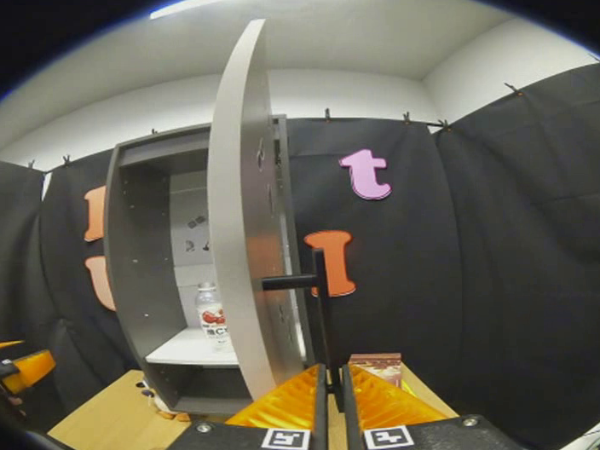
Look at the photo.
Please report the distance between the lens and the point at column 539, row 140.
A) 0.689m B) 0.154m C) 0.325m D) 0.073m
A)

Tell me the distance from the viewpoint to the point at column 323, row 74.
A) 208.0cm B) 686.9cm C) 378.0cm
A)

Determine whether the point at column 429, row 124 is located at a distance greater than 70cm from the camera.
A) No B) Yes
B)

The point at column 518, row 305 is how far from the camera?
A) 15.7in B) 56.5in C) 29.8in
C)

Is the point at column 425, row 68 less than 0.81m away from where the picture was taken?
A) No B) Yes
A)

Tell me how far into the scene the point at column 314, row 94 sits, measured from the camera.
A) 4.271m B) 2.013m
B)

